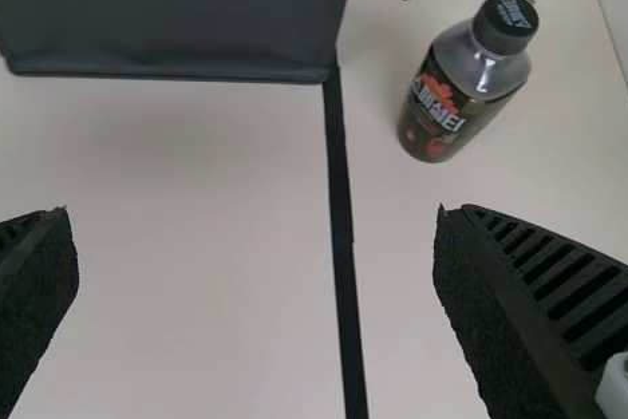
**How wide do my fingers need to spread to hold the bottle, in mm?**
Roughly 69 mm.

